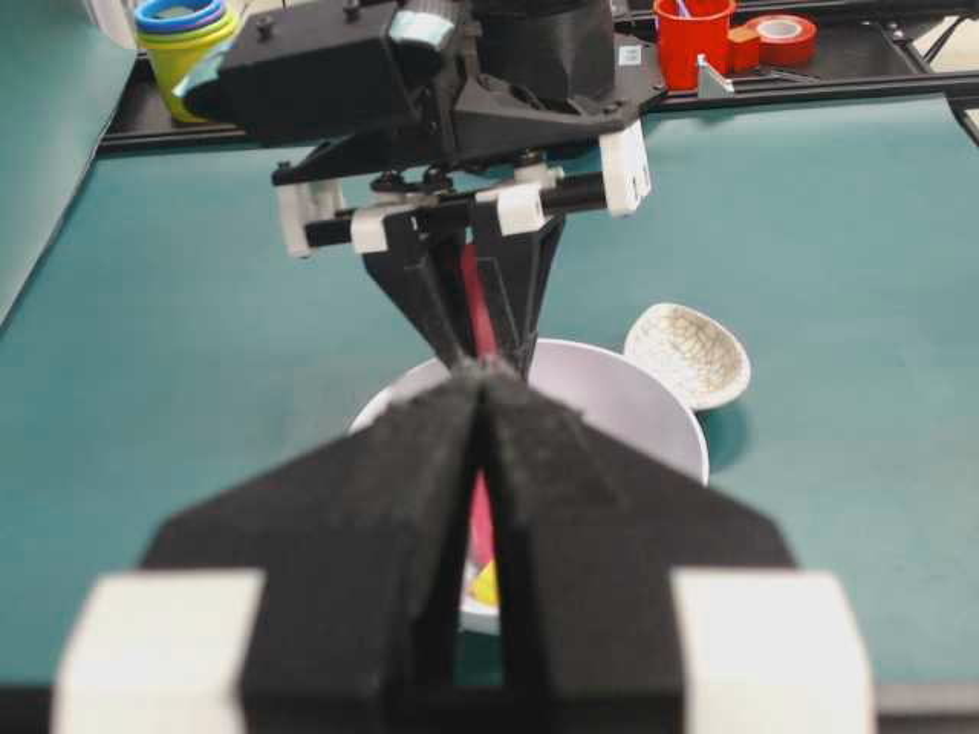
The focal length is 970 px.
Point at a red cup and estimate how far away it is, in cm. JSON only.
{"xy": [692, 37], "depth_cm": 72.6}
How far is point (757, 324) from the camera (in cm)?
53.5
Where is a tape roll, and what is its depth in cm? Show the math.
Location: (780, 31)
Endpoints: (761, 41), (816, 41)
Size in pixels = 816 - 761 = 55 px
Physical size ≈ 4.3 cm
Depth = focal length * physical size / size in pixels = 970 * 4.3 / 55 = 75.8 cm
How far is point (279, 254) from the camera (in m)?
0.63
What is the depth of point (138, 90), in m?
0.83
